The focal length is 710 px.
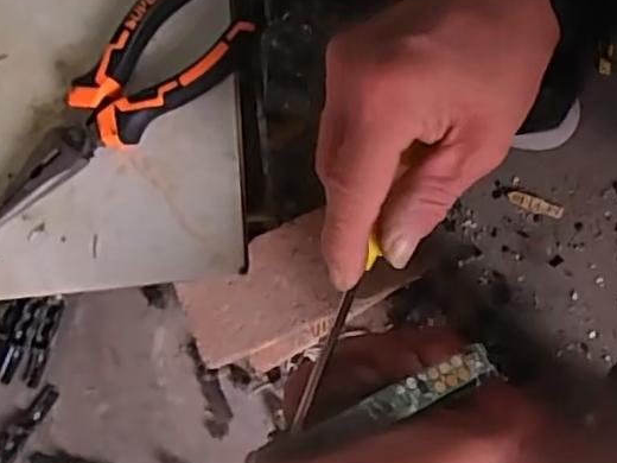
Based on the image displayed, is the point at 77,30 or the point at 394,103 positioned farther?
the point at 77,30

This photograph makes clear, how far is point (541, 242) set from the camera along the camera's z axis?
2.371 feet

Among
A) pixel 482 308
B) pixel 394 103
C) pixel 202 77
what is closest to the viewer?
pixel 394 103

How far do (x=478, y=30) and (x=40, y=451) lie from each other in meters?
0.71

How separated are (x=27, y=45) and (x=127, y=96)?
0.218ft

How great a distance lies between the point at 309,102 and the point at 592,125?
311mm

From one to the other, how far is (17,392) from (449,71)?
70.0cm

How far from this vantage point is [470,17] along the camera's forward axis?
0.25 meters

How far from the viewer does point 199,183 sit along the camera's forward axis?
1.156 ft

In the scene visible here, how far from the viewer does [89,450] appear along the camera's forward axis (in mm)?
793

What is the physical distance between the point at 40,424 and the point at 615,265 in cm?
61.8

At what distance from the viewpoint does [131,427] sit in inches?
31.12

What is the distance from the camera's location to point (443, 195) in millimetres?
265

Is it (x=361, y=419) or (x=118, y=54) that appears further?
(x=118, y=54)

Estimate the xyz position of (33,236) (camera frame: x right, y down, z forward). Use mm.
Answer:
(-125, 1, 363)

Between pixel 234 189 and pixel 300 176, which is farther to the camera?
pixel 300 176

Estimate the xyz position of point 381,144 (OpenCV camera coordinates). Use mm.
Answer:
(26, -31, 245)

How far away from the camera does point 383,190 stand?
252 millimetres

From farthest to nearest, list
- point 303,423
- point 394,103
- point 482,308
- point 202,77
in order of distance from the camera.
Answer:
point 482,308 > point 202,77 > point 303,423 > point 394,103

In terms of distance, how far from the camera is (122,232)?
1.167 feet

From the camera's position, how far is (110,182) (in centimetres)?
36.0

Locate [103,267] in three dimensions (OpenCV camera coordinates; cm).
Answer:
(-9.1, 1.6, 35.4)

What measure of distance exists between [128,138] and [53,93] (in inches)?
2.01
